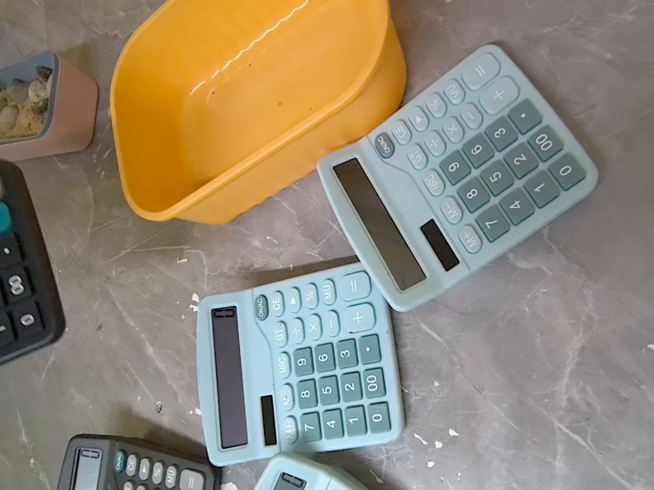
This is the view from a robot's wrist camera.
> Which side of the photo, top or bottom, should a crop start from so that the pale blue calculator at (298, 381) disappears before the light-blue calculator at (473, 166)?
bottom
> Which way must the camera pan, left or right, for the light-blue calculator at (473, 166) to leave the frame without ever passing the middle?
left
> If a tool must reach the pale blue calculator at (298, 381) from the side not facing the light-blue calculator at (473, 166), is that right or left, from the camera's view?
left
